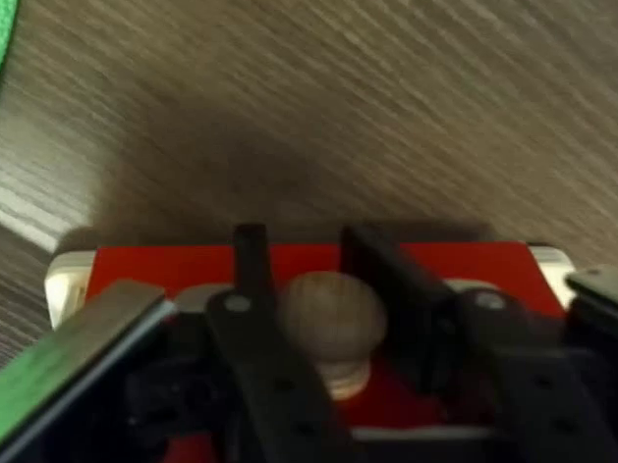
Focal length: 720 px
**Question:** how far apart the point at (393, 267) and the round wooden knob located at (333, 316)
**Answer:** I'd say 17 mm.

**Question:** Can you tell me which is farther away, the round wooden knob located at (333, 316) or the point at (550, 49)?
**Answer:** The point at (550, 49), I'd say.

**Question:** Looking at this photo, what's the depth of the point at (264, 59)?
**Answer:** It's 180 mm away.

